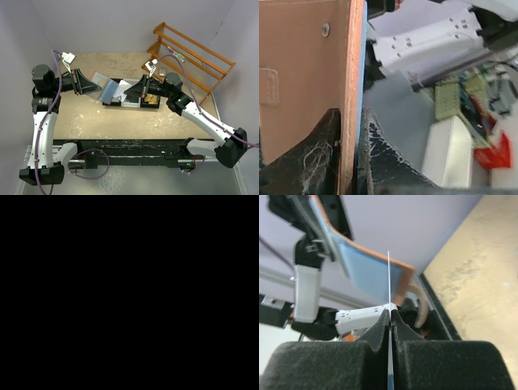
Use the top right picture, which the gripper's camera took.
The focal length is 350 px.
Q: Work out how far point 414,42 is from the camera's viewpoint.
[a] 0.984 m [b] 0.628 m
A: [b] 0.628 m
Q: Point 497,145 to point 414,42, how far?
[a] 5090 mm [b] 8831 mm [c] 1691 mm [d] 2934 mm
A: [d] 2934 mm
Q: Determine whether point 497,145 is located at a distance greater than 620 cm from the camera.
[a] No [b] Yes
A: [a] No
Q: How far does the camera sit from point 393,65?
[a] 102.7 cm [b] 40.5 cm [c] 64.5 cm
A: [c] 64.5 cm
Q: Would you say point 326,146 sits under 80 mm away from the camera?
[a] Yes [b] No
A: [b] No
